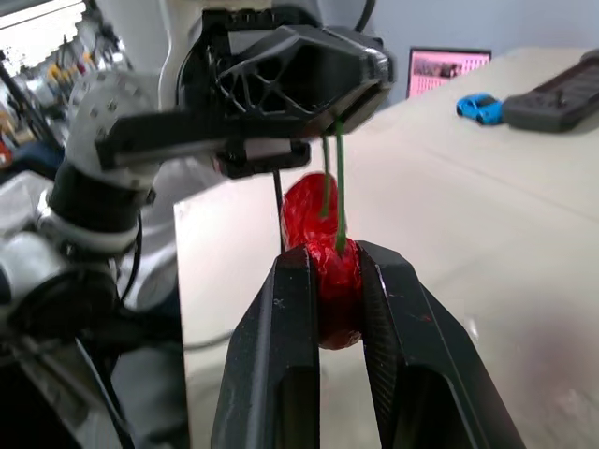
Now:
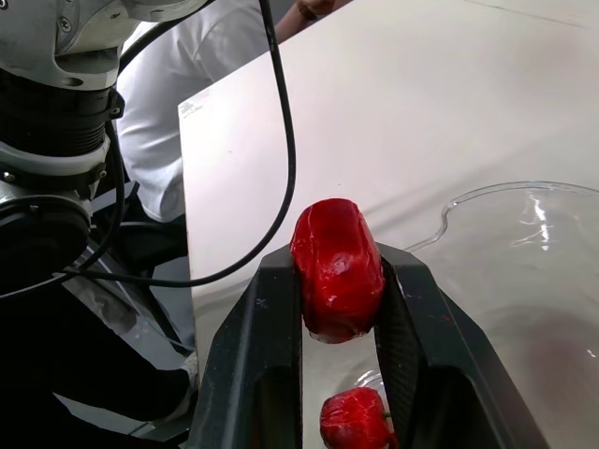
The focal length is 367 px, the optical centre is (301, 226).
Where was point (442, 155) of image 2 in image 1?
hidden
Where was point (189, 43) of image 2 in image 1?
hidden
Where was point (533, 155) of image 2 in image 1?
[474, 276]
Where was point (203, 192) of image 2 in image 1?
[199, 287]
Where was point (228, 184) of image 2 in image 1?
[223, 282]
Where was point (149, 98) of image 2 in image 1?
hidden
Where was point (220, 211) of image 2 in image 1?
[215, 306]
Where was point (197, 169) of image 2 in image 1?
[193, 266]
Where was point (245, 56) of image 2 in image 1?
hidden
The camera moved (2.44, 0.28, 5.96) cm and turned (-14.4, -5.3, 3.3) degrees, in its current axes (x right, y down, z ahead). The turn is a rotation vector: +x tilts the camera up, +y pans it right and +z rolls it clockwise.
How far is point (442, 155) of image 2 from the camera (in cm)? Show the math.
Same point in image 1: hidden, so can't triangulate
Depth by eye ~ 28.0 cm
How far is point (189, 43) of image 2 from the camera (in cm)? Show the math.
Same point in image 1: hidden, so can't triangulate
Depth by eye ~ 69.3 cm
